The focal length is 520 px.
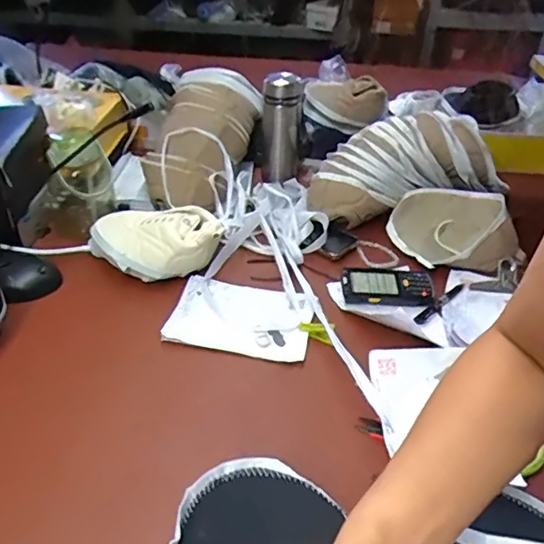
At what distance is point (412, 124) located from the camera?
99.7cm

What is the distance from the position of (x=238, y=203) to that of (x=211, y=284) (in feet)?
0.668

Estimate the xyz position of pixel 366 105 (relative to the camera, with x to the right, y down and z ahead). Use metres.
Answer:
(0.191, -0.336, 1.057)

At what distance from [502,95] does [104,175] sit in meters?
0.850

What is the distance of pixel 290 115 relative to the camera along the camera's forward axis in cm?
102.4

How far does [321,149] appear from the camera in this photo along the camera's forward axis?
1.151 m

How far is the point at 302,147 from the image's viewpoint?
1102 mm

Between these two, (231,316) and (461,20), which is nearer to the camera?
(231,316)

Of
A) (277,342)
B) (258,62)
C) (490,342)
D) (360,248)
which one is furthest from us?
(258,62)

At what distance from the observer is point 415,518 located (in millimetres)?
360

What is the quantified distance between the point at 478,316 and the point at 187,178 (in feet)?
1.791

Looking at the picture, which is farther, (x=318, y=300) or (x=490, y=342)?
(x=318, y=300)

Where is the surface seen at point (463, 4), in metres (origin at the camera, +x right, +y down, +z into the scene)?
(0.834, -1.163, 2.273)

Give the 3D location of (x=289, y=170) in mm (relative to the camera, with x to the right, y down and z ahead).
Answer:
(36, -214, 1101)

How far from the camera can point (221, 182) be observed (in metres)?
0.968

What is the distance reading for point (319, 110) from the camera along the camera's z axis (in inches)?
42.12

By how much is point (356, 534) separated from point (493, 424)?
0.130 m

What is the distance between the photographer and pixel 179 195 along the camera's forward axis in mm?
948

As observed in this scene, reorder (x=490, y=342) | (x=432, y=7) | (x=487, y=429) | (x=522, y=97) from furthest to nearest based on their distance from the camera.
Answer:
(x=432, y=7), (x=522, y=97), (x=490, y=342), (x=487, y=429)

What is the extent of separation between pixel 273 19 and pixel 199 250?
174.4 cm

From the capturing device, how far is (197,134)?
3.229ft

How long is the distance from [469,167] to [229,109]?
18.53 inches
